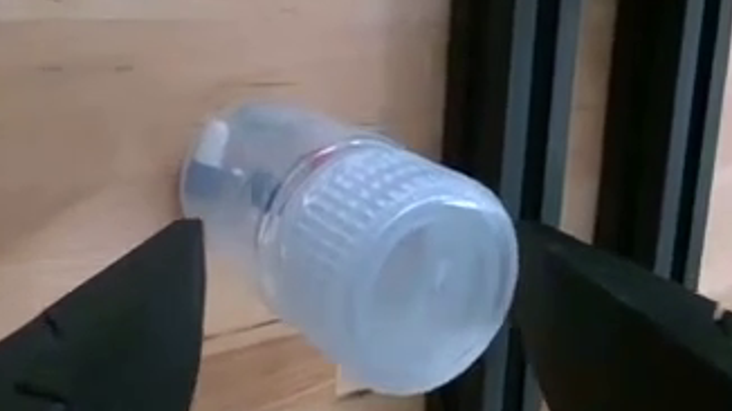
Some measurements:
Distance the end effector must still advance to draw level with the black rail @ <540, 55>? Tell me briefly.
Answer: 5.7 centimeters or so.
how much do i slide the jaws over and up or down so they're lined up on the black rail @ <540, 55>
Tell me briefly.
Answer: Roughly 4.1 centimeters to the right and 1.4 centimeters up.
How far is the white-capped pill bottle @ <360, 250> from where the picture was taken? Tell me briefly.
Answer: Its depth is about 9.4 centimeters.
